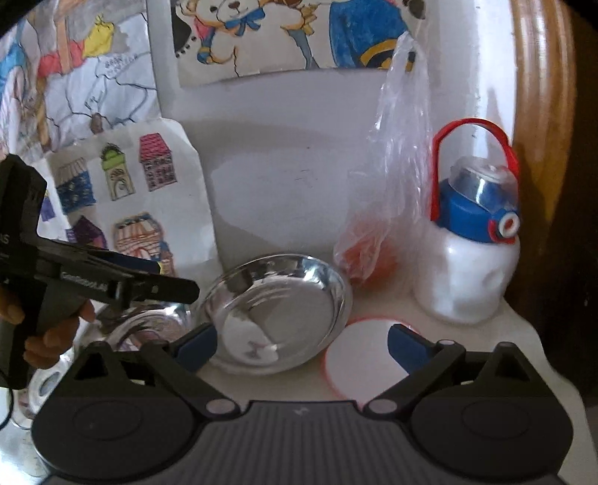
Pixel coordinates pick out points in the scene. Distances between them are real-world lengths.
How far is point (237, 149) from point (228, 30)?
0.416 ft

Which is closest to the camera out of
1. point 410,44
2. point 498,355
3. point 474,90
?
point 498,355

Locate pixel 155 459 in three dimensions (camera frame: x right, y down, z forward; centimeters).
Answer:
(-2.6, 3.6, 3.5)

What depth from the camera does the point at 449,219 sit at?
210 millimetres

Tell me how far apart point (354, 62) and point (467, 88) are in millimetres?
149

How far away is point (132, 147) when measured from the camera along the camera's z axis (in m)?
0.23

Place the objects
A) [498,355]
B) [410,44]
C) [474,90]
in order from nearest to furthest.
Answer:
1. [498,355]
2. [410,44]
3. [474,90]

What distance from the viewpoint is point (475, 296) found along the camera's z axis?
0.720 feet

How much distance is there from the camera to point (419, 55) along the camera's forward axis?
189mm

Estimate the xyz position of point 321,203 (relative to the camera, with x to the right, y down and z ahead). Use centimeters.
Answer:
(2.1, -6.3, 30.9)

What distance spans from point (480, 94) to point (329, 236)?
27.3 centimetres

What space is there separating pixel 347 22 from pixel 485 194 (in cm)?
20.9

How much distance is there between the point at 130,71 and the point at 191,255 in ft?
0.73

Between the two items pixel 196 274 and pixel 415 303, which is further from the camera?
pixel 196 274

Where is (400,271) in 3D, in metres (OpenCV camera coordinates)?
(0.098, 0.012, 0.265)

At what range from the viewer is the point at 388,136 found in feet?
0.66

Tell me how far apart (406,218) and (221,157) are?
0.19 metres

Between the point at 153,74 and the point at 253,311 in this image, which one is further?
the point at 253,311

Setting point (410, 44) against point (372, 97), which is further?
point (372, 97)

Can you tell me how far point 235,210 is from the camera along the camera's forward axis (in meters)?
0.30

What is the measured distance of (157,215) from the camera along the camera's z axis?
0.28m

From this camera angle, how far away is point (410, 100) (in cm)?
18.7

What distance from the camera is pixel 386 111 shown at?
7.73 inches
